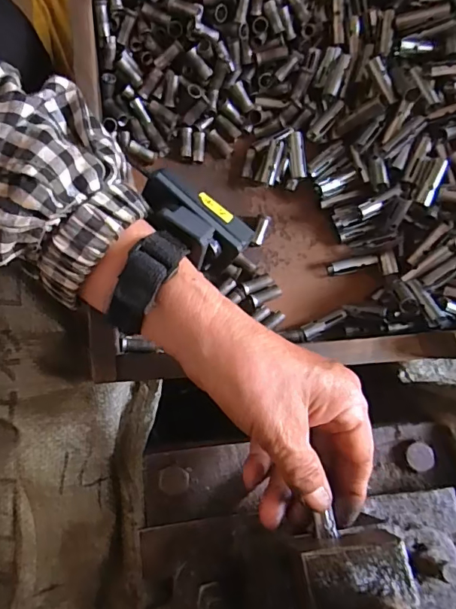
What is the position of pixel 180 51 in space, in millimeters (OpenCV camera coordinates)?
(-41, -199, 365)

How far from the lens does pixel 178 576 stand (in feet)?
0.967

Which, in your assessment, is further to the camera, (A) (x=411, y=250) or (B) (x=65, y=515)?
(A) (x=411, y=250)

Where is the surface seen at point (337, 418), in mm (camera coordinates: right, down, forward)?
(53, 59, 261)

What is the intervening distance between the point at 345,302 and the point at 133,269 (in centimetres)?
20.7

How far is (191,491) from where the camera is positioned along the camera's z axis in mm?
324

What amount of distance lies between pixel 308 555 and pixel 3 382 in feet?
0.780

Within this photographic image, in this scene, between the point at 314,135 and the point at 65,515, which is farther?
the point at 314,135

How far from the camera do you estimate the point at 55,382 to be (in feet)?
1.131

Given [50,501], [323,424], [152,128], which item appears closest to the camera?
[323,424]

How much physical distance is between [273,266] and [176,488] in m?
0.183

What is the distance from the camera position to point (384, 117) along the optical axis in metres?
0.382

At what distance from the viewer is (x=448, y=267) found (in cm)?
36.7

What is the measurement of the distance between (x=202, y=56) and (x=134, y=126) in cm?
7.5

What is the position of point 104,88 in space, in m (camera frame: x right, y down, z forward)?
(-0.103, -0.175, 0.368)

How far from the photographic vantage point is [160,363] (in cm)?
31.6

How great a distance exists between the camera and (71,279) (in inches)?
9.99

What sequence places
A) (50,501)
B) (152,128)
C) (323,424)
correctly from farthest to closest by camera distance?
(152,128)
(50,501)
(323,424)

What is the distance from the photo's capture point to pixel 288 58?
0.384 metres

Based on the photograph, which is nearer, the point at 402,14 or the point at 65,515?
the point at 65,515

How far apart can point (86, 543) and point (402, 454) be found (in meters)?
0.228

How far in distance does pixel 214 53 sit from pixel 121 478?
0.332 meters

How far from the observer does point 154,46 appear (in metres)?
0.369
